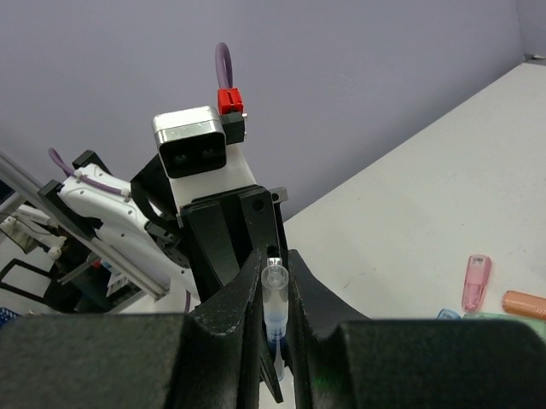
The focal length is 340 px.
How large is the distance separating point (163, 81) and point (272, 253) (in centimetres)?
53.2

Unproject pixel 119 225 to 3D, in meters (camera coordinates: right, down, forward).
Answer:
(-0.220, 0.022, 0.459)

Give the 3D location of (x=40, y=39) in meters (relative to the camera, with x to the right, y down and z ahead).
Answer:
(-0.397, -0.283, 0.550)

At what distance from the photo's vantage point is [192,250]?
22.3 centimetres

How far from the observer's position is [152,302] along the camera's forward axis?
0.840m

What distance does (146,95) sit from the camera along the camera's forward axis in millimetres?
629

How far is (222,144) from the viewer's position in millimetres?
214

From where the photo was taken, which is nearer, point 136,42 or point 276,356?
point 276,356

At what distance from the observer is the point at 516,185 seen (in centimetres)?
52.2

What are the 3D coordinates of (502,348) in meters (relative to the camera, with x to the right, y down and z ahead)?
(0.021, 0.013, 0.032)

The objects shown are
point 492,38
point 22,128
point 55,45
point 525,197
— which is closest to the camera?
point 525,197

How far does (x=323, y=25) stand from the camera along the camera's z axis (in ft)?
2.113

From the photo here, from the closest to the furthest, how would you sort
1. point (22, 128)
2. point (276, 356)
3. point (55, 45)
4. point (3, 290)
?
1. point (276, 356)
2. point (55, 45)
3. point (22, 128)
4. point (3, 290)

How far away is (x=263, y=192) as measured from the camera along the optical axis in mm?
222

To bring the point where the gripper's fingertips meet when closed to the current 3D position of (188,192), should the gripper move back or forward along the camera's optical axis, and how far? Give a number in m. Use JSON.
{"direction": "forward", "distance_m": 0.083}

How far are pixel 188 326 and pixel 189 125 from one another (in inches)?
7.09

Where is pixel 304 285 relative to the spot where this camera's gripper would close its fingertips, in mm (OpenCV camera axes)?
(9, 5, -48)

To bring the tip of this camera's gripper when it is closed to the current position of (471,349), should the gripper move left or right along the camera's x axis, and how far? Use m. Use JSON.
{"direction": "right", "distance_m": 0.020}

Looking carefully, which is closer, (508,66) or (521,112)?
(521,112)

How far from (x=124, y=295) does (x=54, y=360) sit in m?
1.207

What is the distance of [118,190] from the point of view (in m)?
0.413

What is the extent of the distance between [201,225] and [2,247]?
2.668 meters

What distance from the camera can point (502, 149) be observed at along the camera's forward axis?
58.9 centimetres

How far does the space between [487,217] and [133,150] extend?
64.6 centimetres

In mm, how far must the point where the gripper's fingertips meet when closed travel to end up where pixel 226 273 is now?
72

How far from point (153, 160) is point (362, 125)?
586 mm

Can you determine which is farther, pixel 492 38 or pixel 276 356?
pixel 492 38
